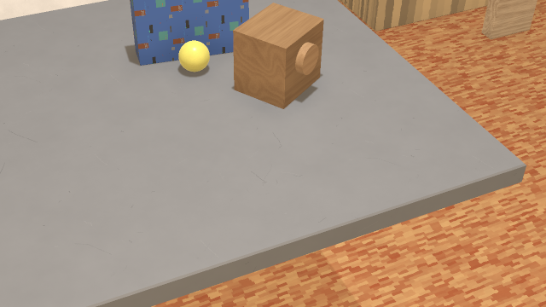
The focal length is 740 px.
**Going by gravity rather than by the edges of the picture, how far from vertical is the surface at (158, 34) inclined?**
About 0 deg

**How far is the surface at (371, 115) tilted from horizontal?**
About 0 deg

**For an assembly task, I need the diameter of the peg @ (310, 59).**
About 41 millimeters

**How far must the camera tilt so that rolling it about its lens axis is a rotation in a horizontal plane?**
About 51 deg

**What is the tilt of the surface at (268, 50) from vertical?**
About 0 deg

